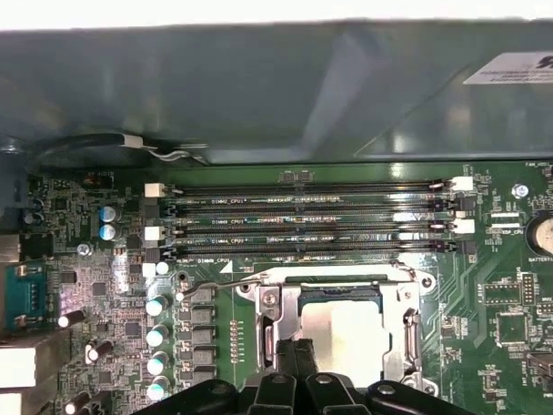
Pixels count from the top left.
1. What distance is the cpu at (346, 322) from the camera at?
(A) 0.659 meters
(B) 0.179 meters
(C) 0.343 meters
(B) 0.179 meters
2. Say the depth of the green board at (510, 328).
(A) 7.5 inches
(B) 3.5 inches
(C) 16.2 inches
(A) 7.5 inches
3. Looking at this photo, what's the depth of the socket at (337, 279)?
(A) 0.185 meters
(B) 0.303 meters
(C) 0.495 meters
(A) 0.185 meters
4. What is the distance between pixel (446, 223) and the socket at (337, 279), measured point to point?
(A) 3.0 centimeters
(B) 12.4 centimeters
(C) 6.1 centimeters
(C) 6.1 centimeters
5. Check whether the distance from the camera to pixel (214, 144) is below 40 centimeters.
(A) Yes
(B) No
(A) Yes
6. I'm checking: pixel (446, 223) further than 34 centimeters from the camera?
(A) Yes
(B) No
(B) No
